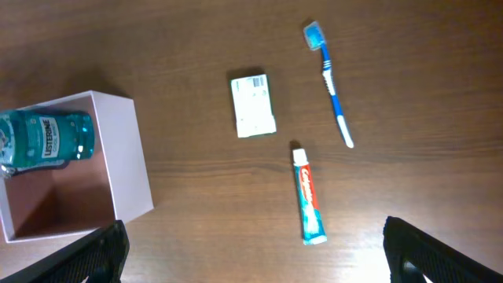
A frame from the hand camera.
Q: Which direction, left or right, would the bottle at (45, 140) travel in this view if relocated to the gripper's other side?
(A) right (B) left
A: A
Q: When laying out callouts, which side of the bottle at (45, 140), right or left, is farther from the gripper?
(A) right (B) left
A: B
